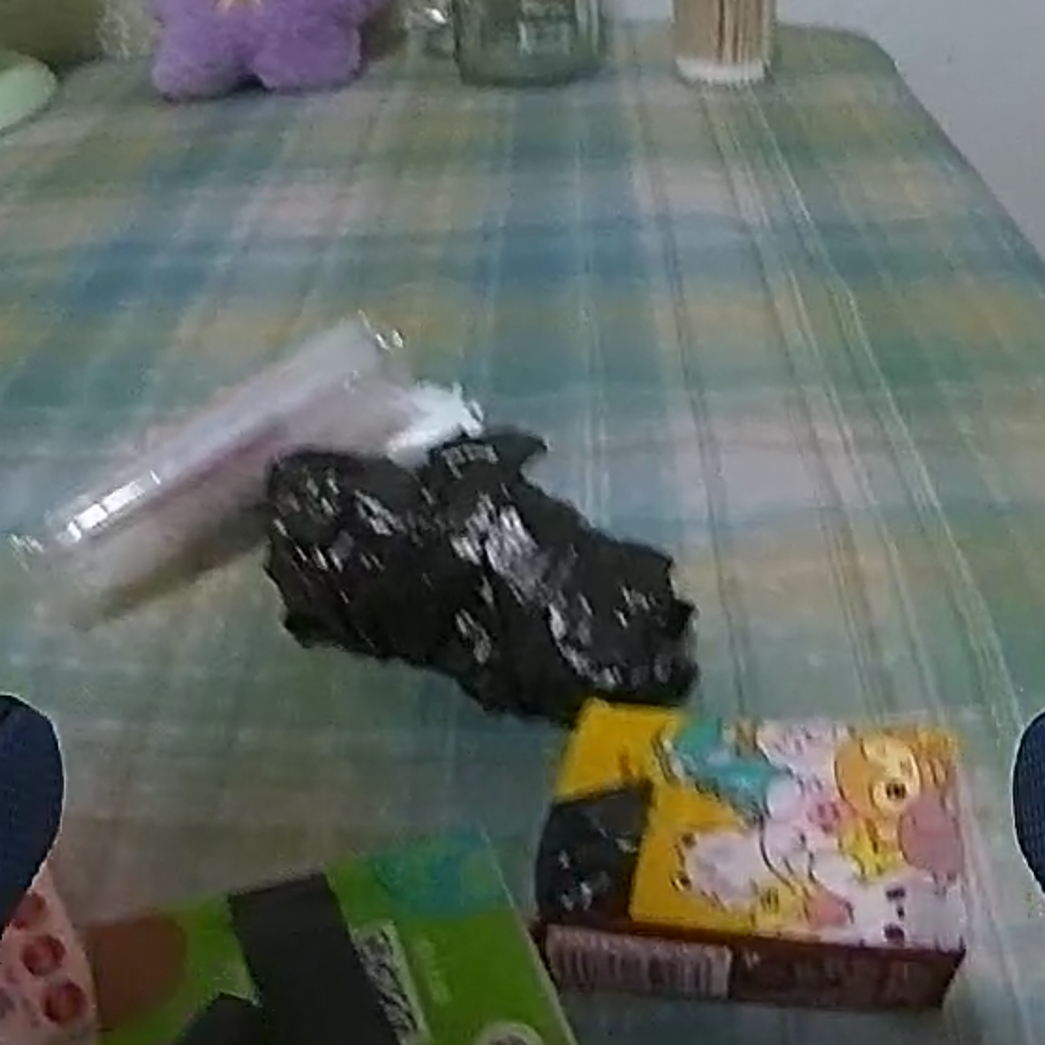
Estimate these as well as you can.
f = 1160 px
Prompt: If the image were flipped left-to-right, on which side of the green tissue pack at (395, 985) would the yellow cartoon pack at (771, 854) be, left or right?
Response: Left.

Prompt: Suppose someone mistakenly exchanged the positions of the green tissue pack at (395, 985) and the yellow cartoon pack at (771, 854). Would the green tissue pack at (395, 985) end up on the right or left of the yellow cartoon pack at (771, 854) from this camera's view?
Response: Right.

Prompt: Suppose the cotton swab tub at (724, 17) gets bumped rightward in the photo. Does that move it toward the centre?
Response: No.

